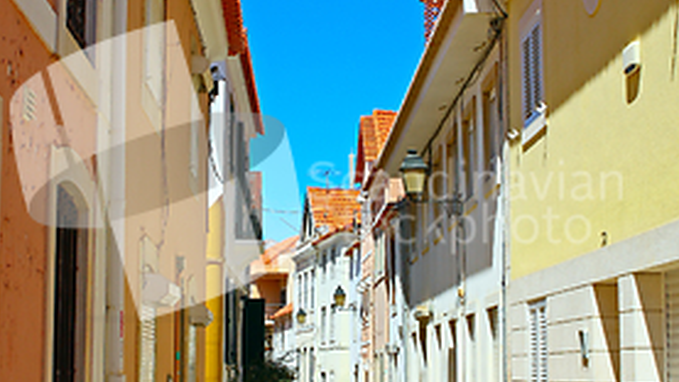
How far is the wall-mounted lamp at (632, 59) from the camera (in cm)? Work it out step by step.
Opposite edges: (630, 42), (632, 73)
Physical span ≈ 24.6 cm
Span in pixels = √((632 − 630)² + (73 − 42)²) = 31 px
Focal length ≈ 1160 px
Distance from the camera = focal length × physical span ÷ span in pixels = 1160 × 24.6 ÷ 31 = 920.5 cm
